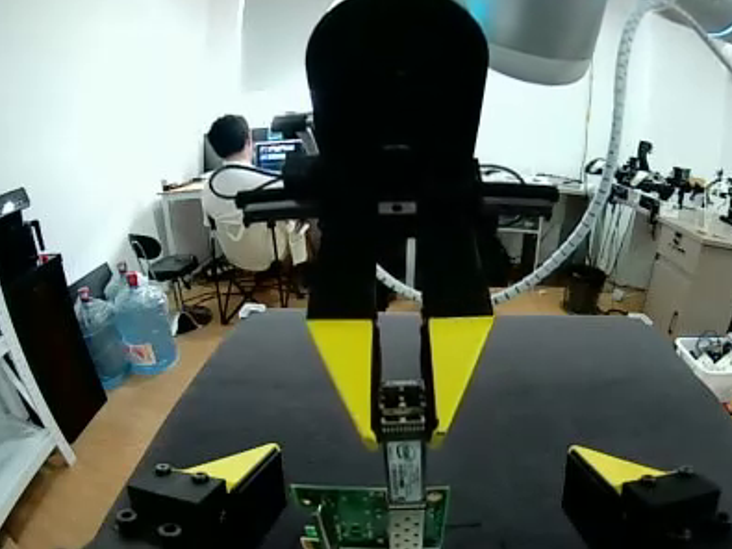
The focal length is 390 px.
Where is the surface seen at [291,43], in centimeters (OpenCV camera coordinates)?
(-62.9, -178.9, 261.9)

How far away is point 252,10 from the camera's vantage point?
2.550 meters

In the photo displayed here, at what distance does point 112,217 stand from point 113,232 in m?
0.093

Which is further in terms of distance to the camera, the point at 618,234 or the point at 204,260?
the point at 204,260

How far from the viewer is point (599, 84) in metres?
2.347

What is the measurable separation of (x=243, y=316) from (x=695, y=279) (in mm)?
1849

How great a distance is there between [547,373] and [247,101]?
308.3 cm

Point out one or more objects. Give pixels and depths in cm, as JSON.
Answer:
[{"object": "module", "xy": [404, 412], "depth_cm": 10.8}]

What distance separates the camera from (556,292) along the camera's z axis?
98.81 inches

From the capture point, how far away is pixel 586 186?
86.05 inches

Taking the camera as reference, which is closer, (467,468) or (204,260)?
(467,468)

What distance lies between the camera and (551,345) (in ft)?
1.632

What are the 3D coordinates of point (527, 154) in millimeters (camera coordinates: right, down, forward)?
(1156, -908, 2610)

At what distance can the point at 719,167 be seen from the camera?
2104mm

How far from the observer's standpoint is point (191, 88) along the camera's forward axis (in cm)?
265.4

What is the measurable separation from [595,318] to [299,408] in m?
0.487

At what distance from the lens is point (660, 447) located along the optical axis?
0.291 m

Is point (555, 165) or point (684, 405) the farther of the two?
point (555, 165)
